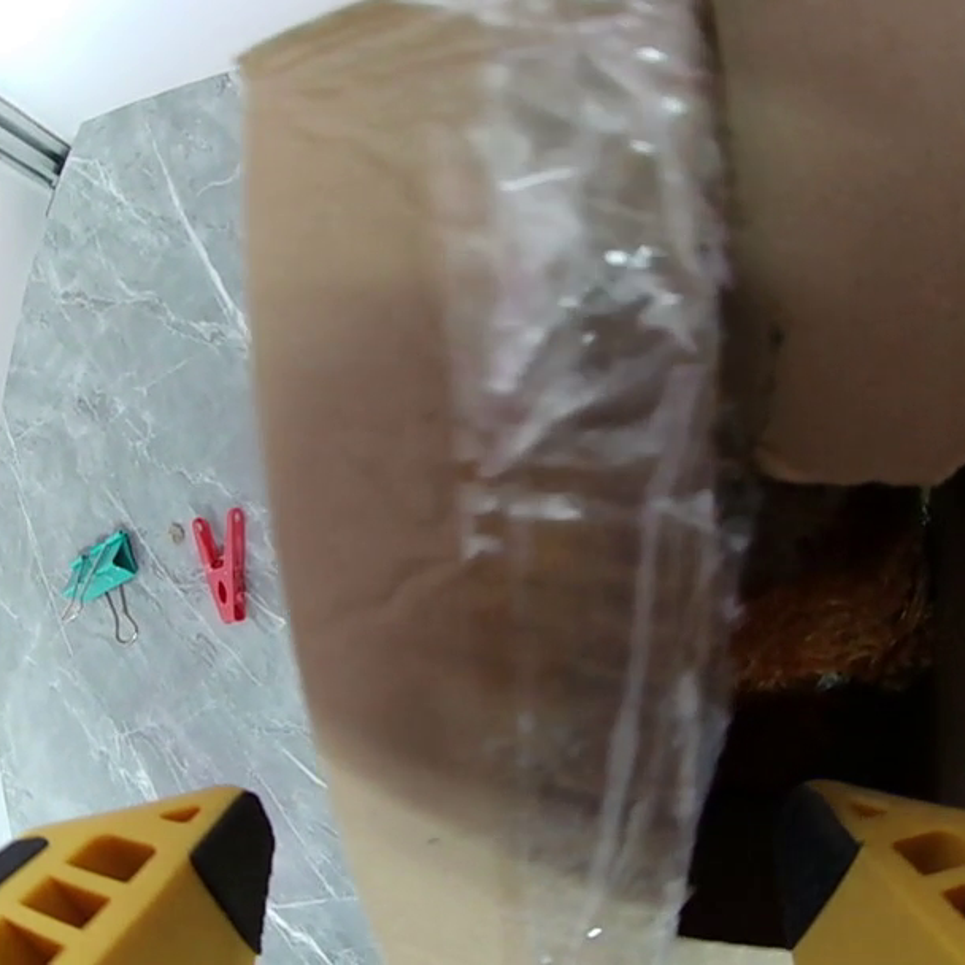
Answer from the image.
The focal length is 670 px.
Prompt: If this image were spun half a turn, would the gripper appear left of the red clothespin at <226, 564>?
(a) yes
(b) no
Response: a

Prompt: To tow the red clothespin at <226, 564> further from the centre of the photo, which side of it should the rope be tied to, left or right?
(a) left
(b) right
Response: a

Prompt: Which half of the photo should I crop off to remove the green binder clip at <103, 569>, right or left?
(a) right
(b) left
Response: b

